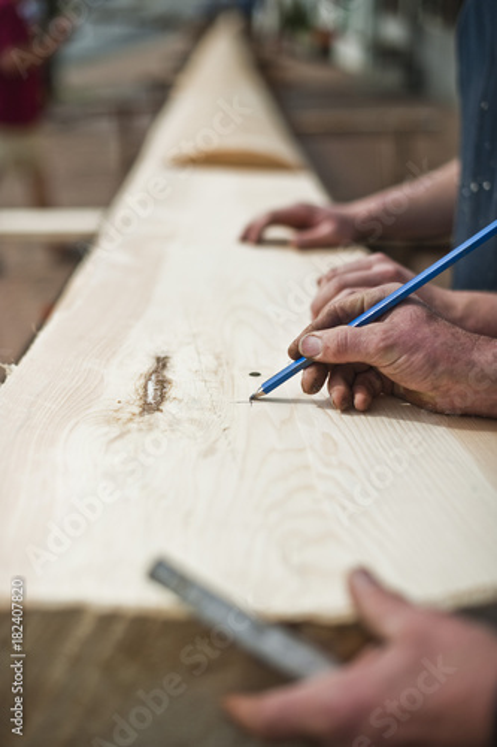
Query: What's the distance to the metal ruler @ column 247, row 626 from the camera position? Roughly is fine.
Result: 27 inches
